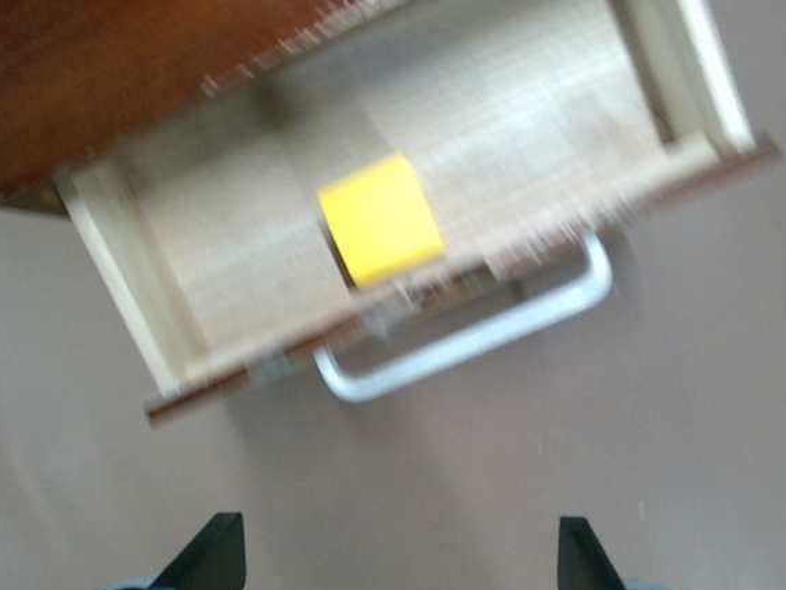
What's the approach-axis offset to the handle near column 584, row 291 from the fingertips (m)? Still 0.135 m.
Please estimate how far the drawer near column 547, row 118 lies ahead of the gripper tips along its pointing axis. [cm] Estimated 16.0 cm.
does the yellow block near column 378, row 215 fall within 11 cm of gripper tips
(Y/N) N.
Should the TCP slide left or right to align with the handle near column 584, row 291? That's right.
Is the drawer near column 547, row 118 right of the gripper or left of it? Right.
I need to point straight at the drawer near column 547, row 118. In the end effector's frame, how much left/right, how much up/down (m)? Move 0.072 m right and 0.165 m up.
